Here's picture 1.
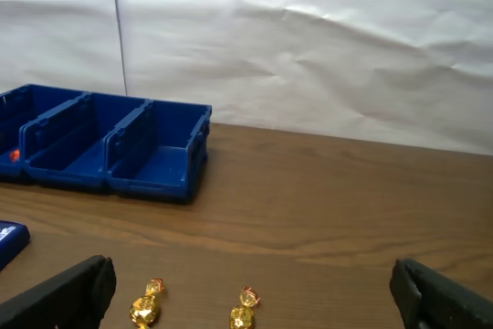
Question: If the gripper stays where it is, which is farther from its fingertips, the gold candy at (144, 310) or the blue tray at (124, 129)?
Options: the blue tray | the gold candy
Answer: the blue tray

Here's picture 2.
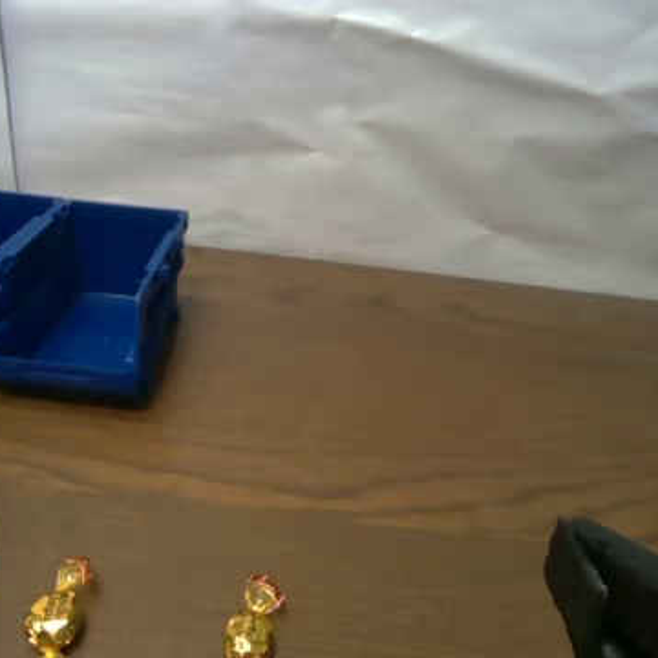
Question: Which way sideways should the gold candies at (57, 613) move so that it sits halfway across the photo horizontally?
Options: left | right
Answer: right

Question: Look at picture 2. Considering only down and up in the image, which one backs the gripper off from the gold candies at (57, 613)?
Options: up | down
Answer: up

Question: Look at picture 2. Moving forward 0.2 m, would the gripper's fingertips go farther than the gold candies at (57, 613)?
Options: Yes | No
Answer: Yes

